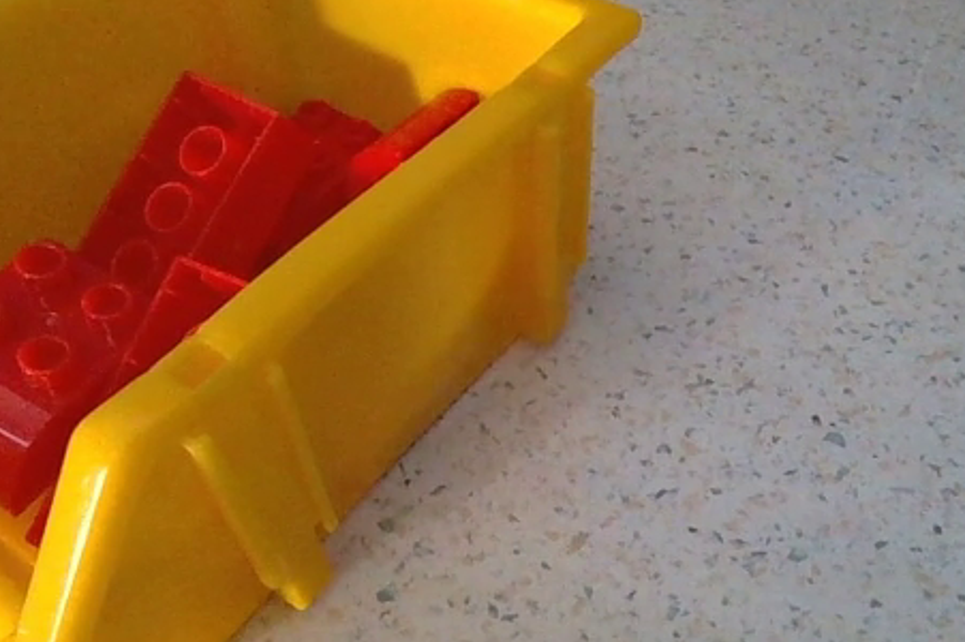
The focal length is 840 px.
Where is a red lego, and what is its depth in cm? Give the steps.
Pixel: (204, 191)
Edge pixels: (129, 162), (271, 233)
Size in the image = √((271 - 129)² + (233 - 162)²) = 159 px
True size ≈ 3.7 cm
Depth = focal length · true size / size in the image = 840 · 3.7 / 159 = 19.5 cm
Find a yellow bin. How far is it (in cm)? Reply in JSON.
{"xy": [208, 480], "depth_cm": 12.3}
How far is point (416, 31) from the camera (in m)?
0.21
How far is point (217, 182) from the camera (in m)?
0.20
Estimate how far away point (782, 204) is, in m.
0.26
